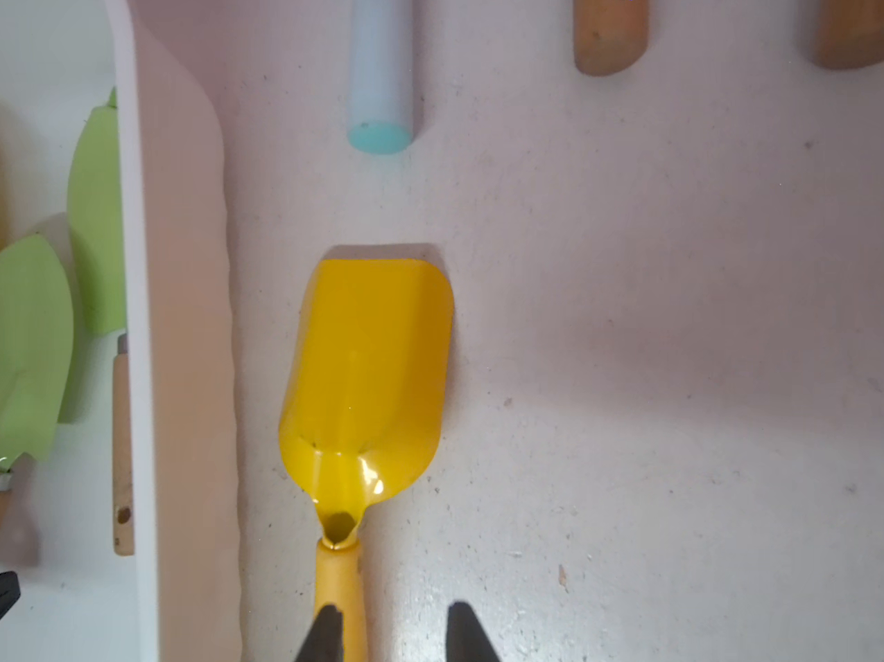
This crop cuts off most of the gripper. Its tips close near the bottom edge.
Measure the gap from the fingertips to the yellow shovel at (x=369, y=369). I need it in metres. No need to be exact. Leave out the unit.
0.09
